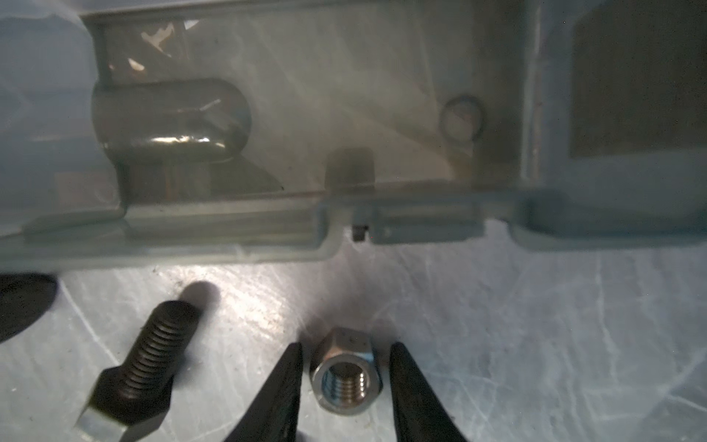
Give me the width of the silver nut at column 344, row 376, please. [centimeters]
Roughly 2.4 centimeters.

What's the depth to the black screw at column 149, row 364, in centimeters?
It's about 8.4 centimeters away.

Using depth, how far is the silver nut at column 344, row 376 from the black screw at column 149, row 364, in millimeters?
It comes to 67 millimeters.

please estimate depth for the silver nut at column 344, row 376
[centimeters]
About 9.4 centimeters from the camera.

